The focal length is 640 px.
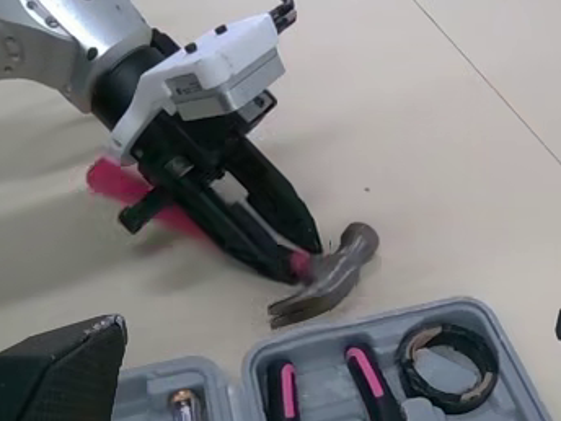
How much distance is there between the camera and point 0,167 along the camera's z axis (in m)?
0.43

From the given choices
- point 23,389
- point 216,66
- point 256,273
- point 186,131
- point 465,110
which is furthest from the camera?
point 465,110

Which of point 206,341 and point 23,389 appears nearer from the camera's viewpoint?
point 23,389

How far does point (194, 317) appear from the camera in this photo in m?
0.33

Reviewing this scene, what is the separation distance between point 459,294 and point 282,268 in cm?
9.4

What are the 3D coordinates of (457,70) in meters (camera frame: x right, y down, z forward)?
(0.132, -0.103, 0.490)

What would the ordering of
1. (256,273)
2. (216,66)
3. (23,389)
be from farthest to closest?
1. (256,273)
2. (216,66)
3. (23,389)

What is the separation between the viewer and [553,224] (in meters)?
0.37

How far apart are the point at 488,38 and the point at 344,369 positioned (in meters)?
0.34

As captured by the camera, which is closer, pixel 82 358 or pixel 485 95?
pixel 82 358

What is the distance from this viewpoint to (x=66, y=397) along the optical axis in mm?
75

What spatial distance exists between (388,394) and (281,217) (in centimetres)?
11.2

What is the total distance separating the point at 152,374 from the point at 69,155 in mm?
205

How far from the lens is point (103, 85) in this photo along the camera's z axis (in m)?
0.33

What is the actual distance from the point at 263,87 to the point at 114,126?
0.08 m

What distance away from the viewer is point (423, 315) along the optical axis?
306mm

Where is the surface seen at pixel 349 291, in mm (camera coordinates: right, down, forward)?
(37, 43, 339)

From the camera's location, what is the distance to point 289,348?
29.6 centimetres

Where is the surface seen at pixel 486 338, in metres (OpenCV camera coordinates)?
(0.097, 0.060, 0.298)

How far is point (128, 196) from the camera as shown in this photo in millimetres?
366

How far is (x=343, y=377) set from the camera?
0.954 feet

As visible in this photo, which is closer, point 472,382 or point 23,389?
point 23,389

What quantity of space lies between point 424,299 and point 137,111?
0.17 m
